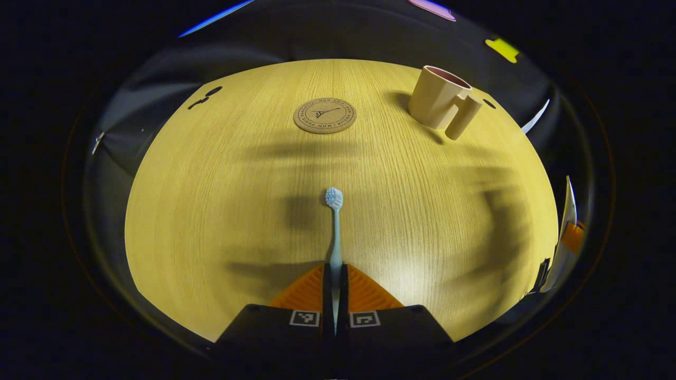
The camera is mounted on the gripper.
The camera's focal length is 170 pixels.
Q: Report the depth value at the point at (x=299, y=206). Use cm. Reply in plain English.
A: The depth of the point at (x=299, y=206) is 15.9 cm.
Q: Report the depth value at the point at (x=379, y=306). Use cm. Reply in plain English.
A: The depth of the point at (x=379, y=306) is 7.2 cm.
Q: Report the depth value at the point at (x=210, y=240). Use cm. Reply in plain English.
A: The depth of the point at (x=210, y=240) is 13.7 cm.
